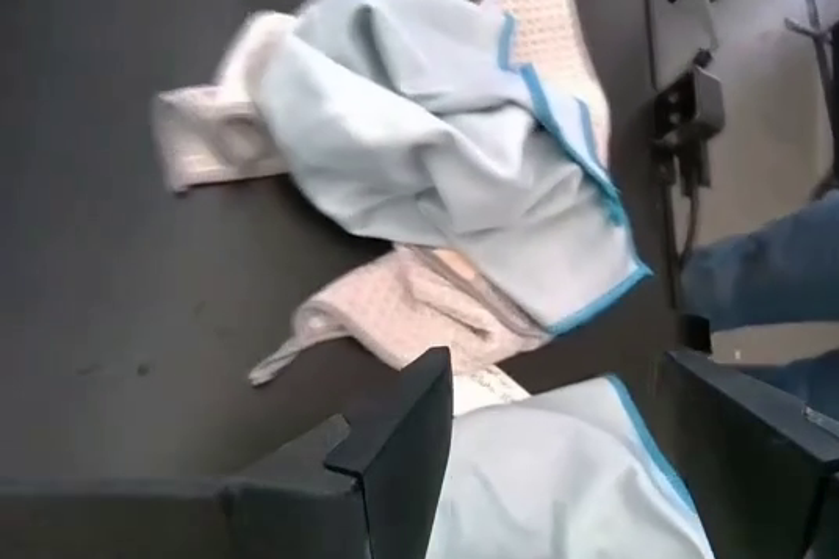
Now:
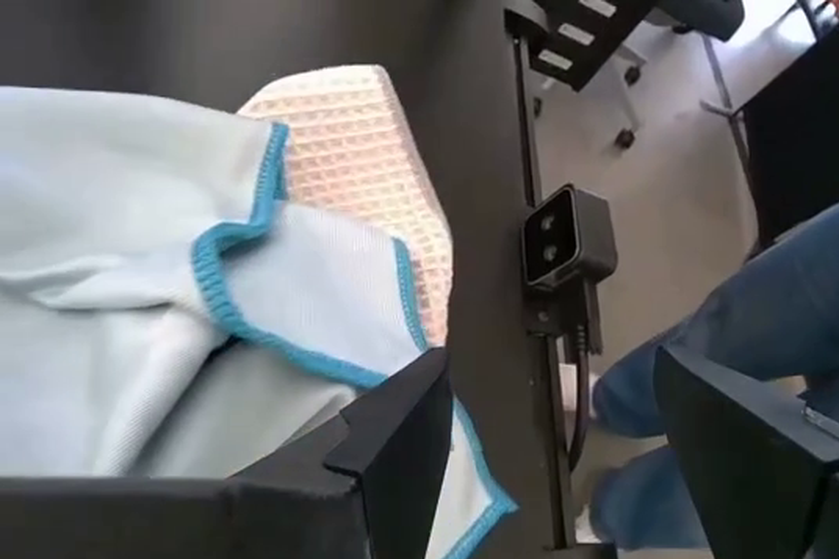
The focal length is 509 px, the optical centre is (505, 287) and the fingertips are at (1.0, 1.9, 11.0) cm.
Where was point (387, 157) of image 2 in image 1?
[563, 44]
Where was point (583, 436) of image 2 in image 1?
[689, 254]
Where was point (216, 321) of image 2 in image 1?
[535, 113]
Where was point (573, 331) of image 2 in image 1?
[688, 175]
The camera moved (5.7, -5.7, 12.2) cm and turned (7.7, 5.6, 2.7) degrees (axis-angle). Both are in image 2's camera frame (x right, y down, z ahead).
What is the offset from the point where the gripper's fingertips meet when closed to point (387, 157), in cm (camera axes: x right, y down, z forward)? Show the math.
Same point in image 1: (563, 44)
Lens distortion: small
With the camera's turn undone = (563, 44) rotated by (-7.7, -5.6, -2.7) degrees = (502, 123)
Disparity in x = 502 − 387 = 115 px
Pixels from centre = 502 − 505 = -3 px
Depth = (focal length × move right − pixels from centre × move ahead) / disparity = (509 × 5.7 − (-3) × 12.2) / 115 = (2901.3 − (-36.6)) / 115 = 2937.9 / 115 = 25.5 cm
Right of the camera = (x − centre x) × depth / focal length = (387 − 505) × 25.5 / 509 = -5.9 cm
Down from the camera = (y − centre y) × depth / focal length = (157 − 287) × 25.5 / 509 = -6.5 cm
Offset = (right, down, depth) − fingertips = (-5.9, -6.5, 25.5) − (1.0, 1.9, 11.0) = (-6.9, -8.4, 14.5) cm
Between the fingers? no
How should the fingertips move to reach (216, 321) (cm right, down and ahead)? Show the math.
Same point in image 1: (535, 113)
Lens distortion: small
With the camera's turn undone = (535, 113) rotated by (-7.7, -5.6, -2.7) degrees = (479, 187)
Disparity in x = 479 − 216 = 263 px
Pixels from centre = 479 − 505 = -26 px
Depth = (focal length × move right − pixels from centre × move ahead) / disparity = (509 × 5.7 − (-26) × 12.2) / 263 = (2901.3 − (-317.2)) / 263 = 3218.5 / 263 = 12.2 cm
Right of the camera = (x − centre x) × depth / focal length = (216 − 505) × 12.2 / 509 = -6.9 cm
Down from the camera = (y − centre y) × depth / focal length = (321 − 287) × 12.2 / 509 = 0.8 cm
Offset = (right, down, depth) − fingertips = (-6.9, 0.8, 12.2) − (1.0, 1.9, 11.0) = (-7.9, -1.1, 1.2) cm
Between the fingers? no
